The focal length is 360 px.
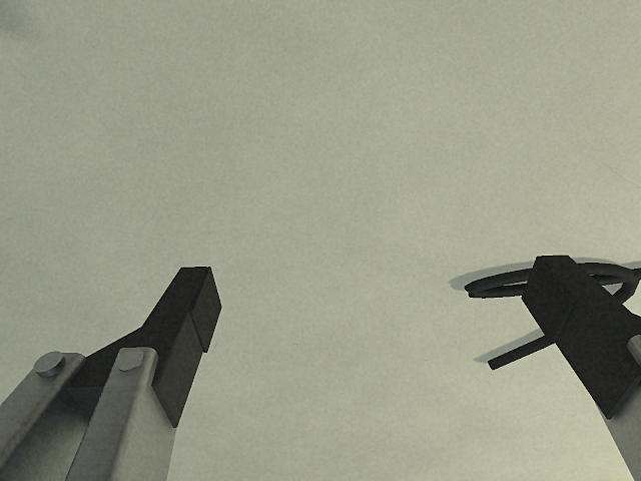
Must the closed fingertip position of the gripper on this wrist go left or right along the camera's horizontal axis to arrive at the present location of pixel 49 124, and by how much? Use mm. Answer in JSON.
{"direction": "left", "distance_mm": 120}

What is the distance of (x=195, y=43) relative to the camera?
126 millimetres

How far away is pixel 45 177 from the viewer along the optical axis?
155mm

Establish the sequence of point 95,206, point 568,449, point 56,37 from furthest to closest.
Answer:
point 568,449, point 95,206, point 56,37

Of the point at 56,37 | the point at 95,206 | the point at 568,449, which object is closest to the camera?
the point at 56,37

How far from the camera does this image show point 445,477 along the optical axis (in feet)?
1.055

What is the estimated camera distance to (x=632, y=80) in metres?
0.133

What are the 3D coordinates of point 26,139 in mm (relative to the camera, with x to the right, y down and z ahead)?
(-119, -41, 145)

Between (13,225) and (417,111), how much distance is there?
0.189m

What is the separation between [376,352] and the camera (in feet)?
0.728

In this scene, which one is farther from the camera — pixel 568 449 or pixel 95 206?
pixel 568 449

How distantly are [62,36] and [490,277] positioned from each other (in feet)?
0.678

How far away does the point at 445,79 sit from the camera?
133mm

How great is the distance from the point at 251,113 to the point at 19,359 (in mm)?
221

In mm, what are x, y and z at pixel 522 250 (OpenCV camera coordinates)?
(100, 5, 177)

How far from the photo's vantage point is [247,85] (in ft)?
0.439

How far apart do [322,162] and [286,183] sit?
1.8 centimetres

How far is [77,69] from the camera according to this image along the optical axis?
131 millimetres

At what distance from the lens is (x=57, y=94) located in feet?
0.444

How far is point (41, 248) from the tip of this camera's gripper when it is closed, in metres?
0.171

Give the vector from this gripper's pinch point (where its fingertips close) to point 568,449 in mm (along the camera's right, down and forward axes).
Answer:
(189, 159, 198)

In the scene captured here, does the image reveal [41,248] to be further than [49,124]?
Yes

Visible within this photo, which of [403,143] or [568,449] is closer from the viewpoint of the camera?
[403,143]

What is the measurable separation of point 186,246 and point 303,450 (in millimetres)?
212

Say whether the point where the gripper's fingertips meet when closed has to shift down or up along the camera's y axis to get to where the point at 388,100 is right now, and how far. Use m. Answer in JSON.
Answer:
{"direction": "up", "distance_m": 0.064}

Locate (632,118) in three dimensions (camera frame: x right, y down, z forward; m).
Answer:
(0.122, -0.048, 0.141)

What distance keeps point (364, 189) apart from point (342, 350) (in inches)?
4.31
